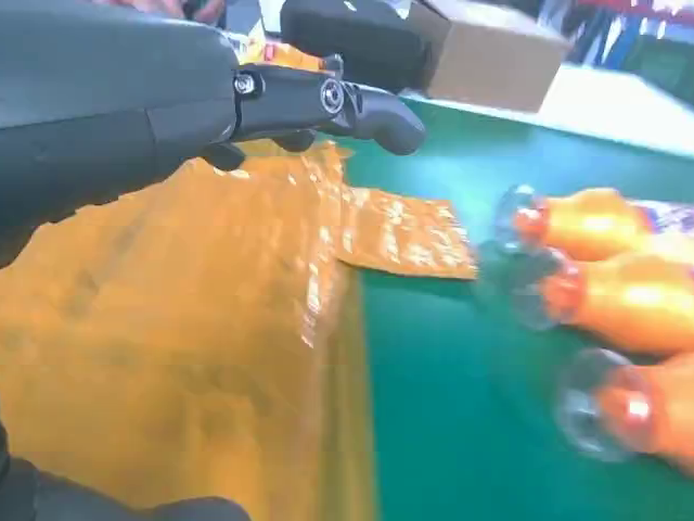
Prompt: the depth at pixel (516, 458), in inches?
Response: around 10.6 in

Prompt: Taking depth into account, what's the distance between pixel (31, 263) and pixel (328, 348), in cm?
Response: around 20.9 cm

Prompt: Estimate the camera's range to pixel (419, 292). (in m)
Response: around 0.371 m

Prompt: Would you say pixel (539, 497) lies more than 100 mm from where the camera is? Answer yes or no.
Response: yes

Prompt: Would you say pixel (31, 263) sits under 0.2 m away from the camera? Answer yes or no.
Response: no

